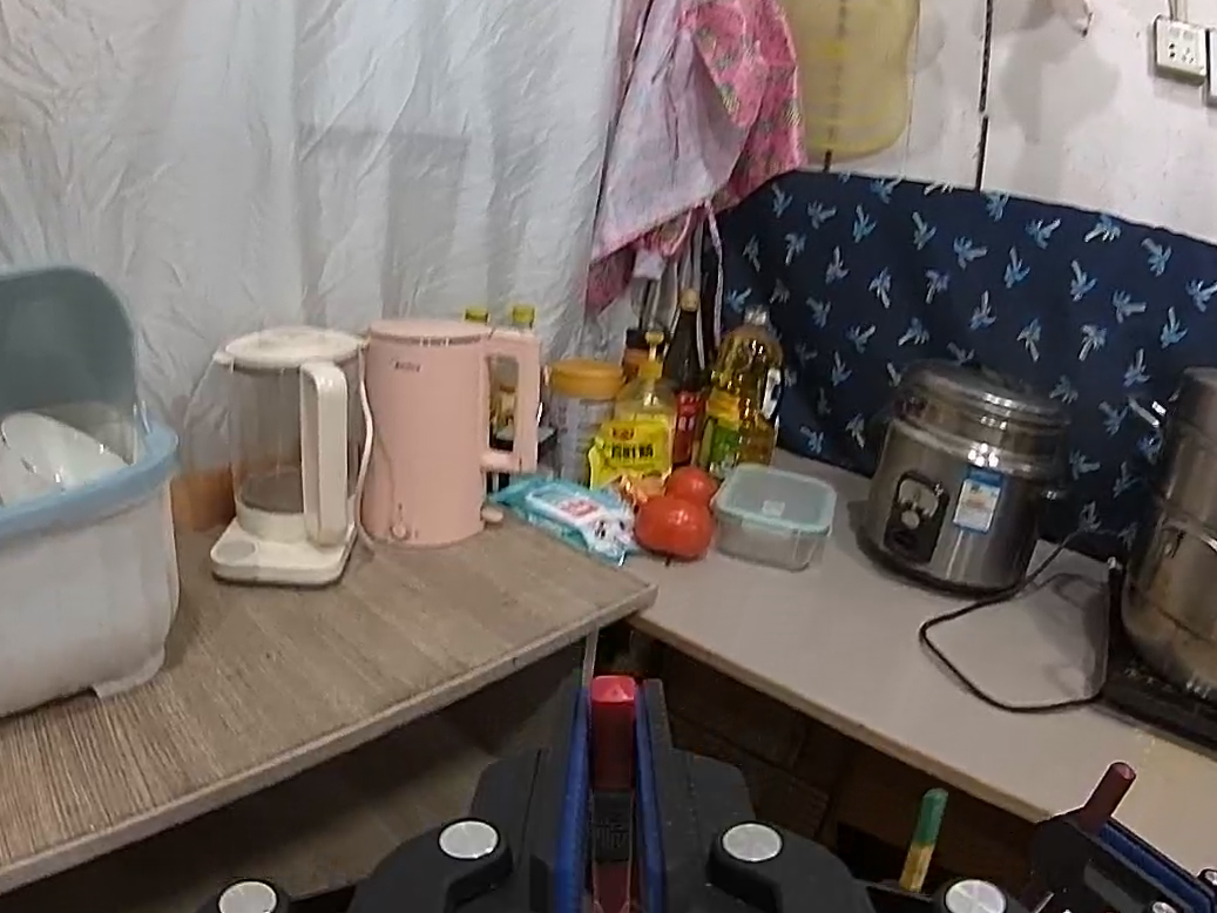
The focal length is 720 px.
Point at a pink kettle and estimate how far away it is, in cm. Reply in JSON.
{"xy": [431, 383], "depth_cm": 70.9}
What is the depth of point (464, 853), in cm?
7.3
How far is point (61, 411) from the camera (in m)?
0.508
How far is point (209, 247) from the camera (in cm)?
63.0
